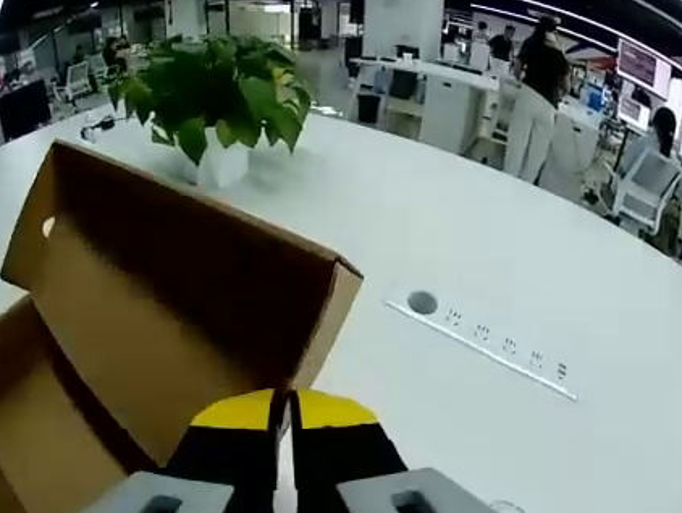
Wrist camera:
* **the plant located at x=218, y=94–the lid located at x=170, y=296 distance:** 41 cm.
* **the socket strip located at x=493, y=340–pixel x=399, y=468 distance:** 36 cm.
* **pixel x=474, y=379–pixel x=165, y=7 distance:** 754 cm.
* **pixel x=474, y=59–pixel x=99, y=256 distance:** 527 cm.
